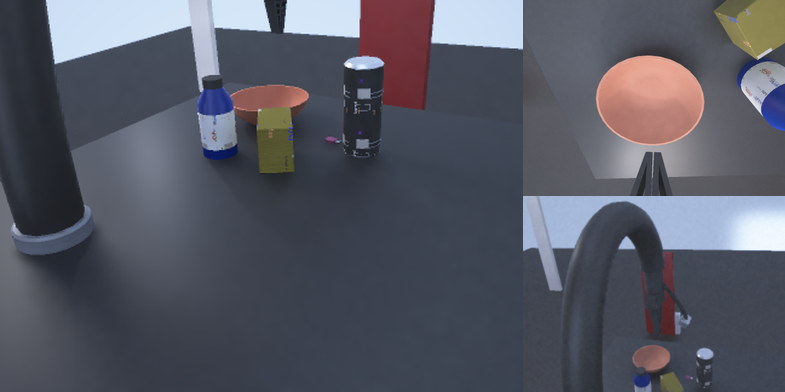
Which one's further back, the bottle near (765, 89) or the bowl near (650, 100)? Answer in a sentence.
Between the bottle near (765, 89) and the bowl near (650, 100), the one lying at greater depth is the bowl.

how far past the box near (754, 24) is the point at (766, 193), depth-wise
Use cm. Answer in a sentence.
The depth of the point at (766, 193) minus the depth of the box near (754, 24) comes out to 178.1 centimetres.

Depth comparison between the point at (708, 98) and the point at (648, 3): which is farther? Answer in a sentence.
Seen from the camera, of the point at (708, 98) and the point at (648, 3) the further one is the point at (708, 98).

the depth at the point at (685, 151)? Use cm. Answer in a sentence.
Along the camera's viewing axis, the point at (685, 151) is 32.1 centimetres out.

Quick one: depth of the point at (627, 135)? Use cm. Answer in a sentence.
Along the camera's viewing axis, the point at (627, 135) is 25.6 centimetres out.

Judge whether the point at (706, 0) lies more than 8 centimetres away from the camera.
yes

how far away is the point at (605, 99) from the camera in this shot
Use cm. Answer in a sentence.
The depth of the point at (605, 99) is 23.3 centimetres.

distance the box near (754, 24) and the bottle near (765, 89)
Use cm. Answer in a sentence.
The estimated distance from the bottle near (765, 89) to the box near (754, 24) is 7.1 centimetres.

